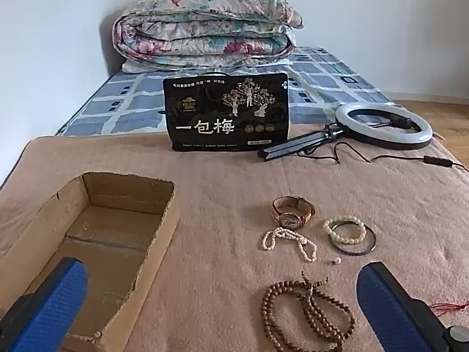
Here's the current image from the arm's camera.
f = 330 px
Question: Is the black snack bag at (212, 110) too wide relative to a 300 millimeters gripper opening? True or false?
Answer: False

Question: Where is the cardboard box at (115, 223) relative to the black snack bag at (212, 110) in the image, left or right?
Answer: Left

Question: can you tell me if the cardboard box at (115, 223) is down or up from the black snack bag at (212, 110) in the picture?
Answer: Down

